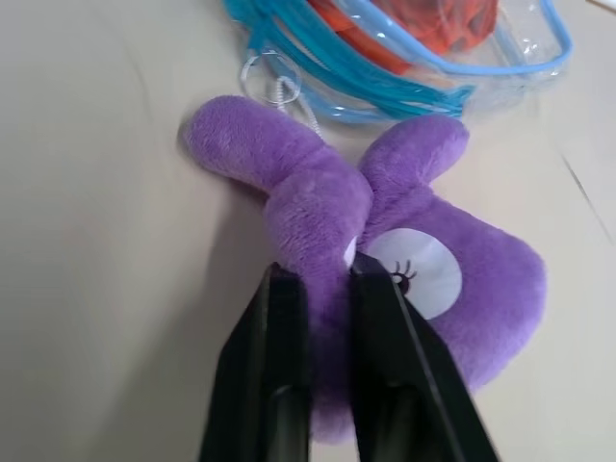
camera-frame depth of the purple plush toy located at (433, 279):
10 cm
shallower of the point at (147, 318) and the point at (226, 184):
The point at (147, 318)
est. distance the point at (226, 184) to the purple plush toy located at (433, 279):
8 cm
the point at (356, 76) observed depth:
14 cm
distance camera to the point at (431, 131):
12 cm
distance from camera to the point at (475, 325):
10 cm
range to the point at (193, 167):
13 cm
